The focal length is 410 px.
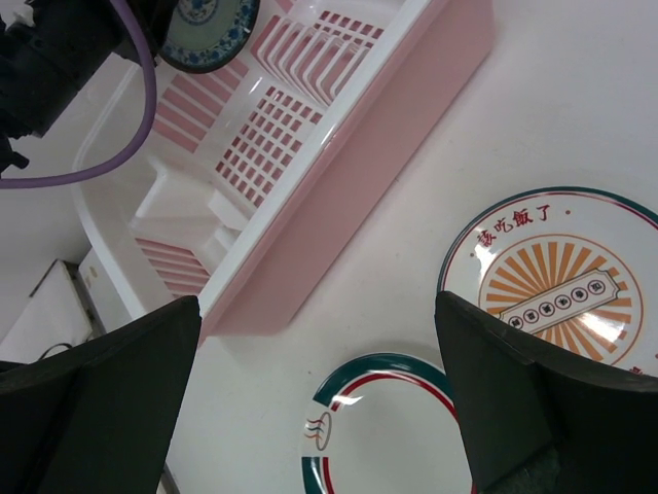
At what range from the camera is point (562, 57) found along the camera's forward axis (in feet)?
1.20

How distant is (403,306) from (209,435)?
270mm

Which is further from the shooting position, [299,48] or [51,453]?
[299,48]

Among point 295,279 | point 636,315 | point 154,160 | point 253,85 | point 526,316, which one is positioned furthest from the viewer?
point 253,85

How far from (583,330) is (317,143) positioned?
0.788ft

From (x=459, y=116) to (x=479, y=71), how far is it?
0.05m

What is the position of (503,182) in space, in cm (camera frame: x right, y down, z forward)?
(15.4, -6.0, 36.3)

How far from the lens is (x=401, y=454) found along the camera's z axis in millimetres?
343

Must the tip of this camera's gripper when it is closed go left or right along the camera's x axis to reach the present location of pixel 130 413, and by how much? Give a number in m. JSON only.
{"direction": "left", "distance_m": 0.043}

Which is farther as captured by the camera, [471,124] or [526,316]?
[471,124]

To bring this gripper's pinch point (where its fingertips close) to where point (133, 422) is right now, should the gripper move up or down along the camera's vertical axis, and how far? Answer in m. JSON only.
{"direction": "down", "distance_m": 0.023}

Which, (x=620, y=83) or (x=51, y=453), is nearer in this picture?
(x=51, y=453)

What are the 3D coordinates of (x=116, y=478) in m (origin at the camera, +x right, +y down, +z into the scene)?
(-0.049, 0.052, 0.091)

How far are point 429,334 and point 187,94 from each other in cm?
40.4

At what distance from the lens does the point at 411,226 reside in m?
0.40

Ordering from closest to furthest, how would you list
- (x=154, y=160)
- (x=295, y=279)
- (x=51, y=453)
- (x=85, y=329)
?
(x=51, y=453), (x=295, y=279), (x=154, y=160), (x=85, y=329)

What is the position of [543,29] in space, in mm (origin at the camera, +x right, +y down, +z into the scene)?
(201, -209, 381)

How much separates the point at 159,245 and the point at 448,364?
0.40 m

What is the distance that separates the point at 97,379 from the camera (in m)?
0.08

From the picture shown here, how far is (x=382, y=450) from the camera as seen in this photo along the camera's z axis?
1.155ft

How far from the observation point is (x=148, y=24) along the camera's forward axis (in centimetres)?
35.5

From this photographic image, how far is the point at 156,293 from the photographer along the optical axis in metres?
0.37

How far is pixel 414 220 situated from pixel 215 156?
30.4cm

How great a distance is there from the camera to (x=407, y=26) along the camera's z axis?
0.911ft

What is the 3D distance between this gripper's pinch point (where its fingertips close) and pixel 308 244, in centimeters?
21.7

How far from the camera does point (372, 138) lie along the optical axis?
0.34 meters

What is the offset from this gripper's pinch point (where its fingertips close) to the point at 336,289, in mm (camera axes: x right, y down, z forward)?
(11, 22, 272)
